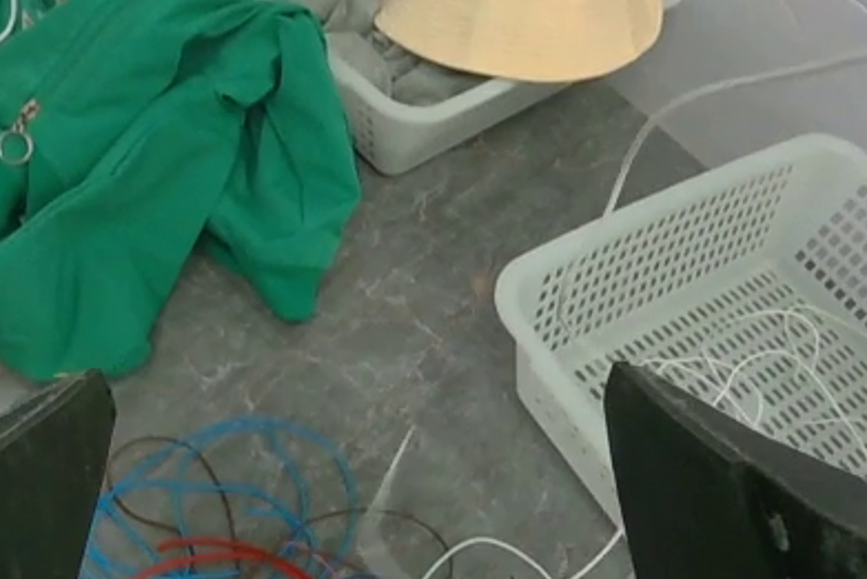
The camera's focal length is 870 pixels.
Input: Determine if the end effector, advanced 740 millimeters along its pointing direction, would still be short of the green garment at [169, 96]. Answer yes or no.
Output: no
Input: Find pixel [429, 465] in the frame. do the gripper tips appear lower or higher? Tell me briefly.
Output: In the frame, the gripper tips appear higher than pixel [429, 465].
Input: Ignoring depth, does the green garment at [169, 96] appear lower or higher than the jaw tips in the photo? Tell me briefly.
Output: In the photo, the green garment at [169, 96] appears higher than the jaw tips.
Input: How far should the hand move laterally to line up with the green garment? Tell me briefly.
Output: My estimate is 122 millimeters left.
